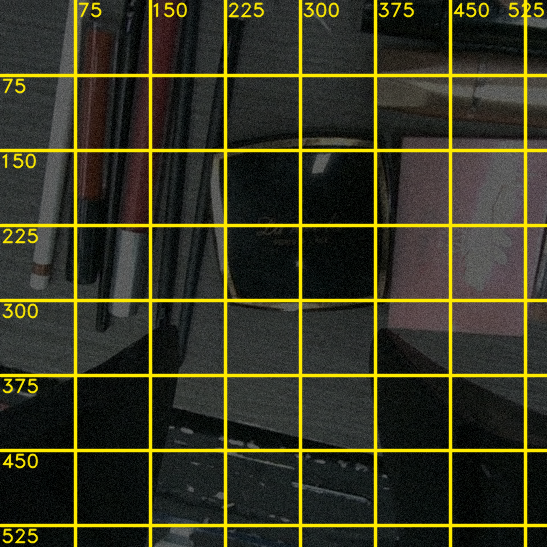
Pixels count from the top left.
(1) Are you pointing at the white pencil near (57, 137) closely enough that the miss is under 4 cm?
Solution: No.
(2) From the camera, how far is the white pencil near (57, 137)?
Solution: 19.6 cm.
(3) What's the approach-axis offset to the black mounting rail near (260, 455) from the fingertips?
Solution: 0.7 cm.
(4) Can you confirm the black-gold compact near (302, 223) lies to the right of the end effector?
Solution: Yes.
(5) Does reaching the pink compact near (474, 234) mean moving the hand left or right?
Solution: Right.
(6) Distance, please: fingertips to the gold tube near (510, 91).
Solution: 10.6 cm.
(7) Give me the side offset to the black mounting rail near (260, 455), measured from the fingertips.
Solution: 0.7 cm to the left.
